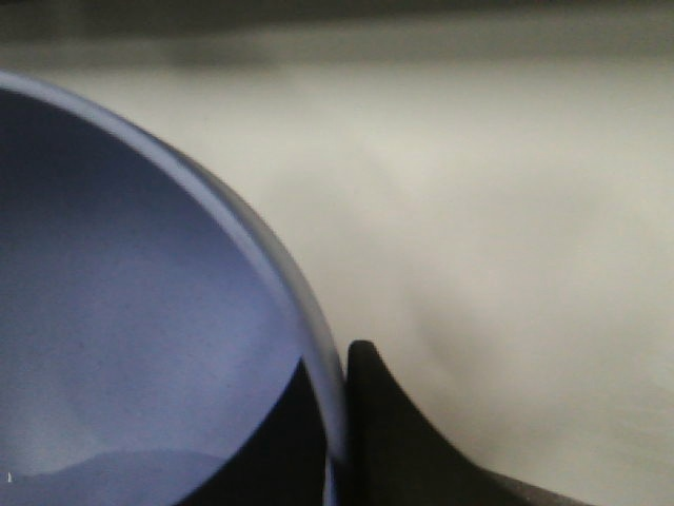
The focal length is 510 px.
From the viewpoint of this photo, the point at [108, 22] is 31.8 cm away.
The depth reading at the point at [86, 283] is 15.5 cm.
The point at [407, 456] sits 7.1 cm from the camera.
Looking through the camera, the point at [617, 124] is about 24.0 cm away.
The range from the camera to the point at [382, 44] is 26.4 cm.
